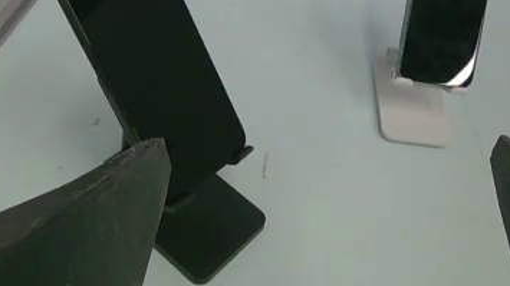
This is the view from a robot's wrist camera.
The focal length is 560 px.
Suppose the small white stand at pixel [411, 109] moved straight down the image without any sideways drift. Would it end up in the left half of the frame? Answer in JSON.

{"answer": "no"}

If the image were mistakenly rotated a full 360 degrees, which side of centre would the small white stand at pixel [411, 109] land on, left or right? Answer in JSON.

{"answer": "right"}

